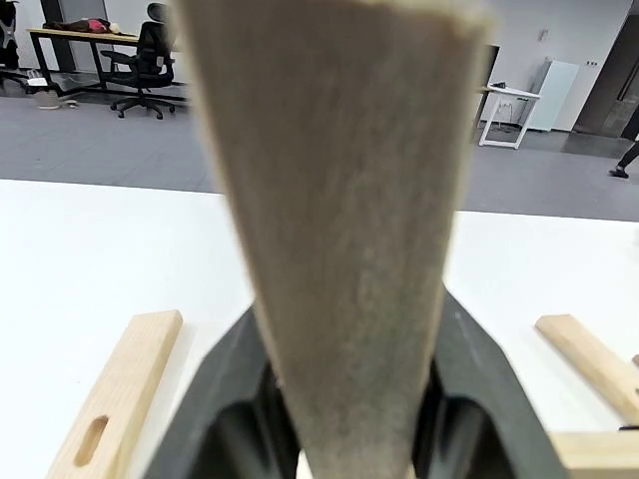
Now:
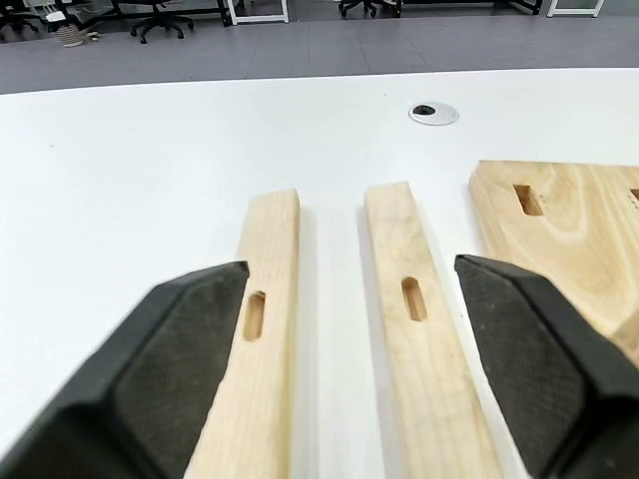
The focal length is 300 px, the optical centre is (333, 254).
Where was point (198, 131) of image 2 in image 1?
[118, 232]
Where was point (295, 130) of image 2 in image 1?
[210, 239]
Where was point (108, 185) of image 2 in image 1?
[7, 280]
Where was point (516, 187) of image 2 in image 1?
moved
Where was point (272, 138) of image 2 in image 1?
[186, 245]
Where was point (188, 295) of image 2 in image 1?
on the gripper
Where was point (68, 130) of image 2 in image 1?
out of view
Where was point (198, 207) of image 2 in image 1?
[86, 311]
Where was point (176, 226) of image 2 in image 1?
[56, 331]
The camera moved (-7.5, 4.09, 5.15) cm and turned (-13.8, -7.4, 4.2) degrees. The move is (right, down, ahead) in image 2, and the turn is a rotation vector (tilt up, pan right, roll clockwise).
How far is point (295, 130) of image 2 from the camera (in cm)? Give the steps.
In image 1: (210, 239)
Lens distortion: small
With the camera's turn undone = (210, 239) rotated by (13.8, 7.4, -4.2) degrees = (246, 174)
Parallax in x = 246 - 295 = -49 px
Pixels from centre = 246 - 333 = -87 px
Depth = (focal length × move right - pixels from centre × move ahead) / parallax = (300 × (-7.5) - (-87) × 5.15) / (-49) = (-2250 - (-448.05)) / (-49) = -1801.95 / (-49) = 36.8 cm
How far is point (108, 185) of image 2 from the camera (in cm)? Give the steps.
In image 1: (7, 280)
Lens distortion: small
With the camera's turn undone = (7, 280) rotated by (13.8, 7.4, -4.2) degrees = (81, 228)
Parallax in y = 228 - 185 = 43 px
Pixels from centre = 228 - 254 = -26 px
Depth = (focal length × move down - pixels from centre × move ahead) / parallax = (300 × 4.09 - (-26) × 5.15) / 43 = (1227 - (-133.9)) / 43 = 1360.9 / 43 = 31.6 cm
